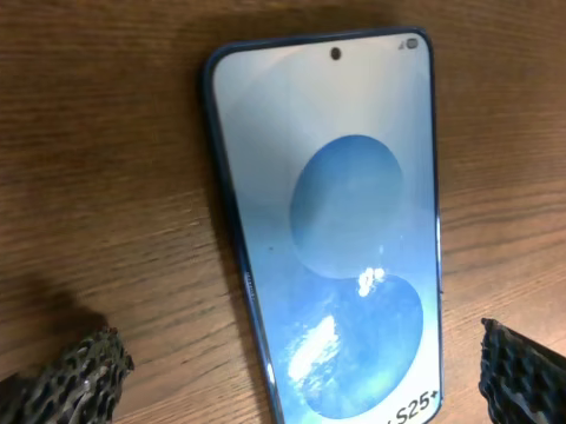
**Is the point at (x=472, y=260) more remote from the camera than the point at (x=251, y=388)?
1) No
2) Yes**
2

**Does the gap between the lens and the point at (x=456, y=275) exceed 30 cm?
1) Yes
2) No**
2

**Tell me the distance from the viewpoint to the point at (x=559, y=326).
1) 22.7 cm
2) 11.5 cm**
1

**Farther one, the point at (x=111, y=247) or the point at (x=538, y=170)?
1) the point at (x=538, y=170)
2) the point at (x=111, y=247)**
1

